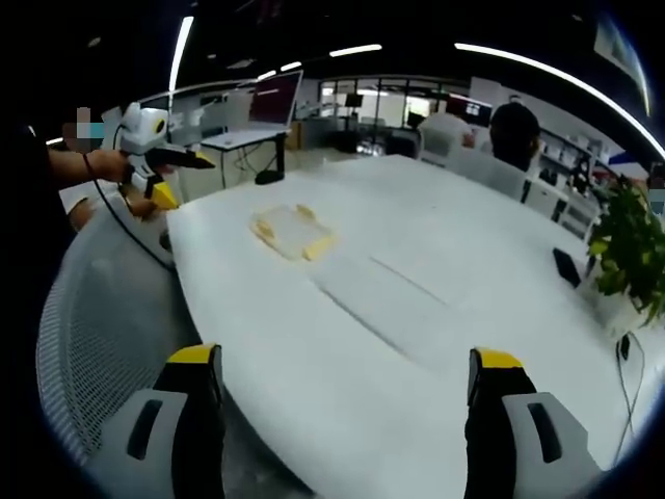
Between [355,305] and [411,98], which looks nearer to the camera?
[355,305]

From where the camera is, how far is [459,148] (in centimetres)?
97.4

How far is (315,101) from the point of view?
4820 mm

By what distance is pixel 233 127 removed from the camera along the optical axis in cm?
455.6

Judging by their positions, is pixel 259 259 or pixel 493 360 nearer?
pixel 493 360

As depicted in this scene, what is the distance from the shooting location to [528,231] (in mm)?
524

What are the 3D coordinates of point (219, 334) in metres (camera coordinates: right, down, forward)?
(-0.149, 0.100, 0.227)

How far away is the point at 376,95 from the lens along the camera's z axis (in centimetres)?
463.8

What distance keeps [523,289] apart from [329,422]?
15.68 inches

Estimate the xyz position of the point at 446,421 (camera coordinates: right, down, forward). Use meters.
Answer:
(0.106, 0.171, 0.155)

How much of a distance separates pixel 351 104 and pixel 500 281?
505.1 cm

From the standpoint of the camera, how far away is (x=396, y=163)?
98.6 centimetres

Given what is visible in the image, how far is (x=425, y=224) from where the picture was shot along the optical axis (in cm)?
47.8

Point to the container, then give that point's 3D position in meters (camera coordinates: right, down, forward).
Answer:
[293,231], at (-0.092, -0.041, 0.415)

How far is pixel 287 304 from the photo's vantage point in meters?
0.28

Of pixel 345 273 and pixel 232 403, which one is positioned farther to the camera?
pixel 345 273

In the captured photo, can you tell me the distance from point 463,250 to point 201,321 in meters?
0.48

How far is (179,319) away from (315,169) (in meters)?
0.70
